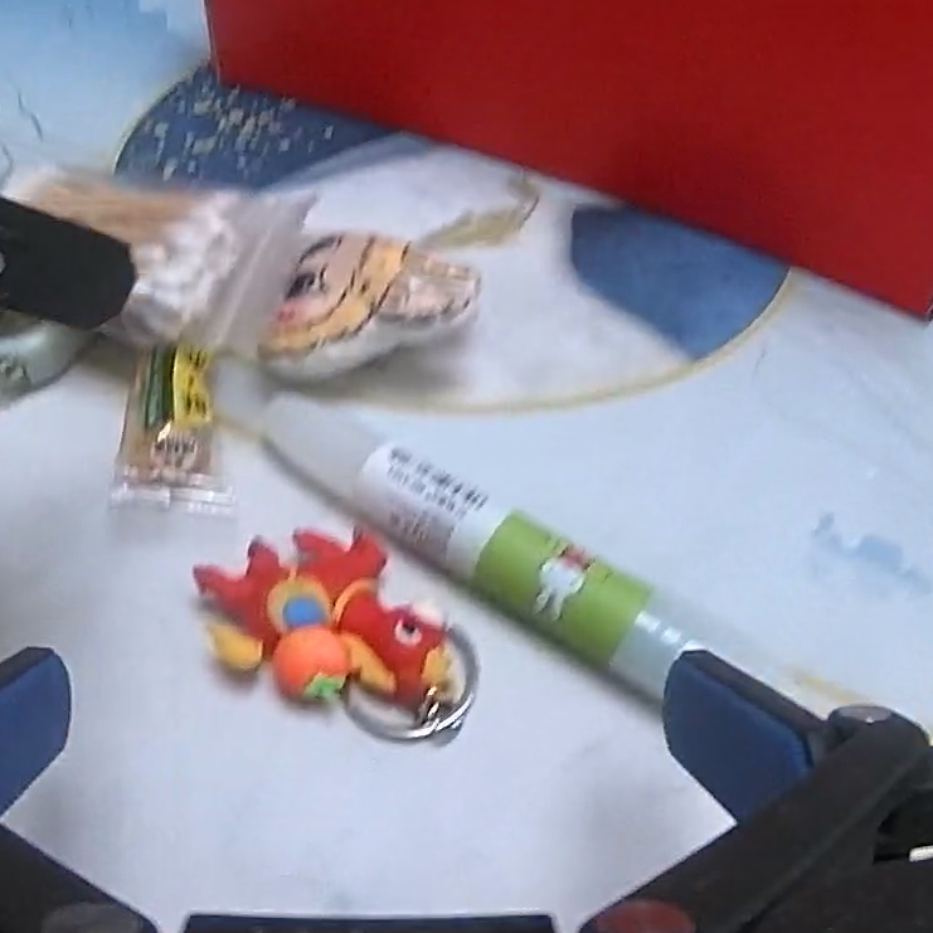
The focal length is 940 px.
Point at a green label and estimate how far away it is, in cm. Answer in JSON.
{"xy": [549, 581], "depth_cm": 19.1}
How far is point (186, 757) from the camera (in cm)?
18.5
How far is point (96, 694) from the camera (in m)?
0.194
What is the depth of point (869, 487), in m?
0.224
